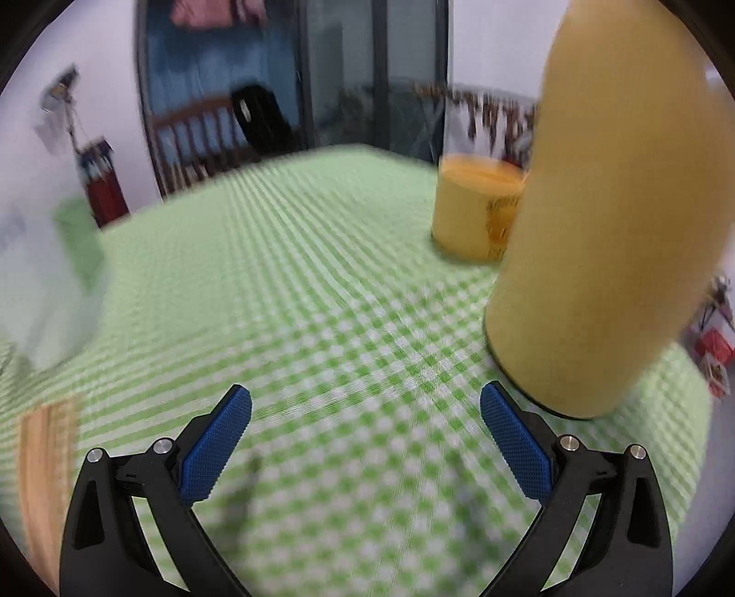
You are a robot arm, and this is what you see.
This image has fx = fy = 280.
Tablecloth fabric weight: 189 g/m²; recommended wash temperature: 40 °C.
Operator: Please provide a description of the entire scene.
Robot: A table covered with a green and white checked cloth fills most of the view, with a tall, pale yellow object on the right and a shorter yellow, round object behind it. Two black gripper fingers with blue pads extend into the lower part of the picture. In the background are white walls, a wooden railing or chair back, glass panels and various hanging items.
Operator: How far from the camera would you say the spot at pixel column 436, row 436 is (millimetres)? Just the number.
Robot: 139
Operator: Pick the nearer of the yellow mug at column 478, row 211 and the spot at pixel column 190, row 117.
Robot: yellow mug at column 478, row 211
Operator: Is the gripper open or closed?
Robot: The gripper is open.
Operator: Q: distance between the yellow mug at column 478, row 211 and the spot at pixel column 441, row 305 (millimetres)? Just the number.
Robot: 89
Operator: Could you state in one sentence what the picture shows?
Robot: The picture shows an open gripper with blue finger pads over a checked cloth, with yellow objects standing nearby.
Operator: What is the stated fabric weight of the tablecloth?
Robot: 189 g/m²
